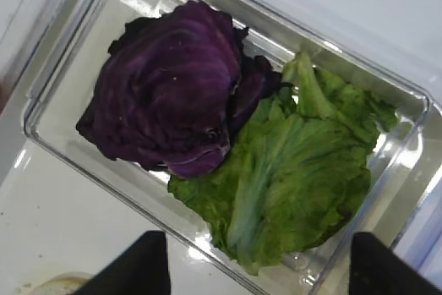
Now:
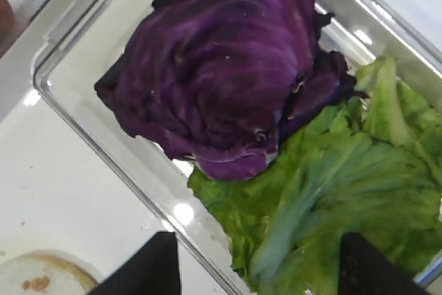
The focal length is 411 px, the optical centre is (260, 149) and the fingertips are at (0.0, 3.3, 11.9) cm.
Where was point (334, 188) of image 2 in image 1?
[282, 163]
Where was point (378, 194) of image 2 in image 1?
[317, 160]
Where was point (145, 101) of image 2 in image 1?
[117, 129]
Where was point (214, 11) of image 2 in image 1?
[155, 45]
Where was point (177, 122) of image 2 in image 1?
[145, 138]
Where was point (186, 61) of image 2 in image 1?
[141, 88]
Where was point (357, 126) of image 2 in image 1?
[288, 110]
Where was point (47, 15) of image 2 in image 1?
[27, 78]
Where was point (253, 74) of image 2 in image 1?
[197, 87]
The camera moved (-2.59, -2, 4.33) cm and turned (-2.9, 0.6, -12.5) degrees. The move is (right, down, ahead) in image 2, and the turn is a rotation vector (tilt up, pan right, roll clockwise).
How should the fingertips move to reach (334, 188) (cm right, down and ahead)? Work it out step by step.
In image 1: (282, 163)
Lens distortion: small
Corrected for the turn = (282, 163) rotated by (2.9, -0.6, 12.5) degrees = (276, 146)
Disparity in x = 276 − 334 = -58 px
Pixels from centre = 276 − 260 = 16 px
Depth = (focal length × move right − pixels from centre × move ahead) ÷ disparity = (411 × (-2.59) − 16 × 4.33) ÷ (-58) = (-1064.49 − 69.28) ÷ (-58) = -1133.77 ÷ (-58) = 19.5 cm
Right of the camera = (x − centre x) × depth ÷ focal length = (334 − 260) × 19.5 ÷ 411 = 3.5 cm
Down from the camera = (y − centre y) × depth ÷ focal length = (188 − 149) × 19.5 ÷ 411 = 1.9 cm
Offset = (right, down, depth) − fingertips = (3.5, 1.9, 19.5) − (0.0, 3.3, 11.9) = (3.5, -1.4, 7.6) cm
If I closed now, would that point be between the fingertips? no
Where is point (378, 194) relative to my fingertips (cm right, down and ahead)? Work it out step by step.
In image 1: (317, 160)
Lens distortion: small
Corrected for the turn = (317, 160) rotated by (2.9, -0.6, 12.5) degrees = (311, 151)
Disparity in x = 311 − 378 = -67 px
Pixels from centre = 311 − 260 = 51 px
Depth = (focal length × move right − pixels from centre × move ahead) ÷ disparity = (411 × (-2.59) − 51 × 4.33) ÷ (-67) = (-1064.49 − 220.83) ÷ (-67) = -1285.32 ÷ (-67) = 19.2 cm
Right of the camera = (x − centre x) × depth ÷ focal length = (378 − 260) × 19.2 ÷ 411 = 5.5 cm
Down from the camera = (y − centre y) × depth ÷ focal length = (194 − 149) × 19.2 ÷ 411 = 2.1 cm
Offset = (right, down, depth) − fingertips = (5.5, 2.1, 19.2) − (0.0, 3.3, 11.9) = (5.5, -1.2, 7.3) cm
If I closed now, would that point be between the fingertips? no
